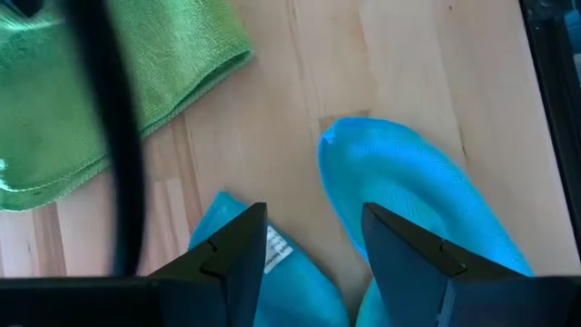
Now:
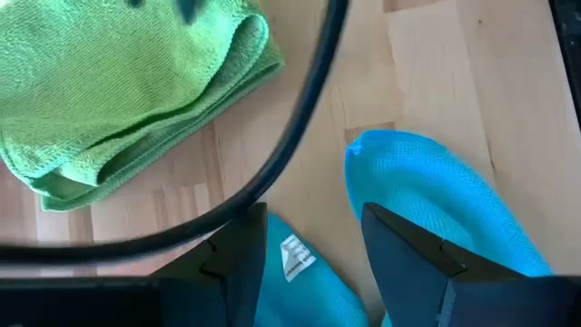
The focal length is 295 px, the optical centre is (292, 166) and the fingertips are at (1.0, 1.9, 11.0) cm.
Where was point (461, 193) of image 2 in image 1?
[435, 179]
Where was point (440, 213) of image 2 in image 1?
[414, 199]
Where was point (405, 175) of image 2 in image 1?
[380, 163]
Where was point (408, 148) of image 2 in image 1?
[382, 135]
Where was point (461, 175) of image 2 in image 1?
[434, 162]
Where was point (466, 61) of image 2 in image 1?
[436, 47]
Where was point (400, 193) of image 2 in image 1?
[374, 180]
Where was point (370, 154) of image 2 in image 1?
[345, 143]
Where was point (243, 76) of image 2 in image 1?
[213, 66]
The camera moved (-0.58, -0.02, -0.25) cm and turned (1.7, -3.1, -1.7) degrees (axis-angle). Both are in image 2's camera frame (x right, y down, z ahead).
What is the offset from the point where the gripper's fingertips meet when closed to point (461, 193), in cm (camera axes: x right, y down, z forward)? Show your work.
In image 1: (435, 179)
Lens distortion: small
With the camera's turn undone = (435, 179) rotated by (-1.7, 3.1, 1.7) degrees = (455, 193)
Shift in x = 455 − 461 = -6 px, too small to triangulate
Depth ≈ 15.5 cm
Right of the camera = (x − centre x) × depth / focal length = (461 − 292) × 15.5 / 295 = 8.9 cm
Down from the camera = (y − centre y) × depth / focal length = (193 − 166) × 15.5 / 295 = 1.4 cm
From the fingertips = (right, down, depth) − fingertips = (8.9, 1.4, 15.5) − (1.0, 1.9, 11.0) = (7.9, -0.5, 4.5) cm
Is that point where the fingertips would close? no
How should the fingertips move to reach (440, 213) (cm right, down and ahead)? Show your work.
In image 1: (414, 199)
Lens distortion: small
With the camera's turn undone = (414, 199) rotated by (-1.7, 3.1, 1.7) degrees = (432, 213)
Shift in x = 432 − 440 = -8 px, too small to triangulate
Depth ≈ 16.1 cm
Right of the camera = (x − centre x) × depth / focal length = (440 − 292) × 16.1 / 295 = 8.1 cm
Down from the camera = (y − centre y) × depth / focal length = (213 − 166) × 16.1 / 295 = 2.6 cm
From the fingertips = (right, down, depth) − fingertips = (8.1, 2.6, 16.1) − (1.0, 1.9, 11.0) = (7.1, 0.7, 5.1) cm
Is that point where the fingertips would close? no
